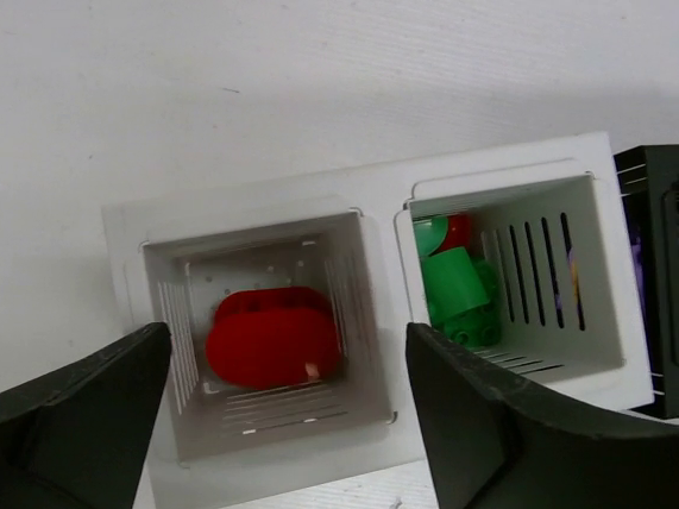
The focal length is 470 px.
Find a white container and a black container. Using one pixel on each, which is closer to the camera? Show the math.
White container: pixel (244, 459), depth ≈ 15.5 cm
Black container: pixel (648, 169), depth ≈ 17.7 cm
Comparison: 15.5 < 17.7
Answer: white container
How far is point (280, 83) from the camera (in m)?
0.292
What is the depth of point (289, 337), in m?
0.225
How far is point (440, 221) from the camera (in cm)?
24.1
